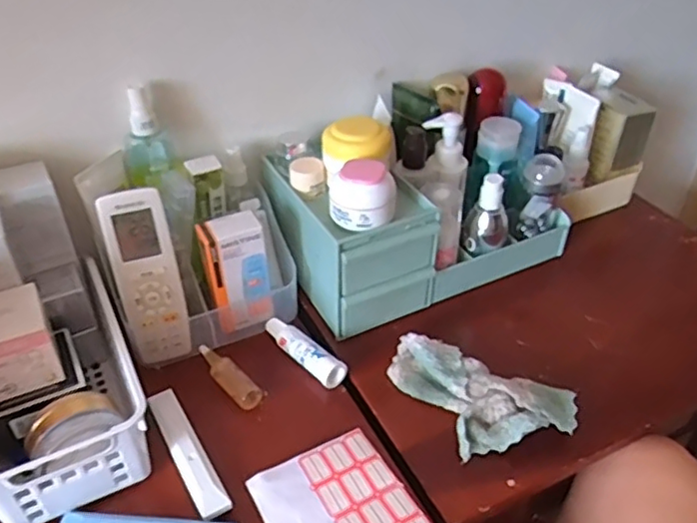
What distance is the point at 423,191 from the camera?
1.980ft

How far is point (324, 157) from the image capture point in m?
0.595

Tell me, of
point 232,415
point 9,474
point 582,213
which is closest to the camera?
point 9,474

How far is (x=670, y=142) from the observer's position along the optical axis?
3.628ft

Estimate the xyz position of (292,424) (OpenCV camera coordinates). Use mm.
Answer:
(-48, 140, 536)

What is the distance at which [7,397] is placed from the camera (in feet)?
1.498

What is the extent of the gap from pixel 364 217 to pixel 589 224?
1.212 ft

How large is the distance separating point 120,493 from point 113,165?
288 millimetres

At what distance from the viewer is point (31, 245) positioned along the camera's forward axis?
0.545m

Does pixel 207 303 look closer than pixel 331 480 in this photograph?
No

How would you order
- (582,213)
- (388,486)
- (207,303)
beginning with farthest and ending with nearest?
(582,213) > (207,303) > (388,486)

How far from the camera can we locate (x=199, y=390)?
545 mm

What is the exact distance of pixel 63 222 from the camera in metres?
0.542

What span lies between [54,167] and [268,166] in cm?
19.8

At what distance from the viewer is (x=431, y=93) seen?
665mm

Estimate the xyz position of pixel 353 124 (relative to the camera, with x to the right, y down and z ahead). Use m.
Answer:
(0.005, -0.128, 0.585)

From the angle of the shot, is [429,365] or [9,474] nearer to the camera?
[9,474]

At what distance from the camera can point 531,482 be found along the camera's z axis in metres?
0.486

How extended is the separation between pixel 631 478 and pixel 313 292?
32.4 centimetres

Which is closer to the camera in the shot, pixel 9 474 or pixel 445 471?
pixel 9 474

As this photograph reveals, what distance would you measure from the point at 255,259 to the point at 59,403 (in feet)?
0.650

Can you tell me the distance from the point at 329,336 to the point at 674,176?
0.831m

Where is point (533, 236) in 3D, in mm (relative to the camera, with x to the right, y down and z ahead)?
(203, -28, 685)
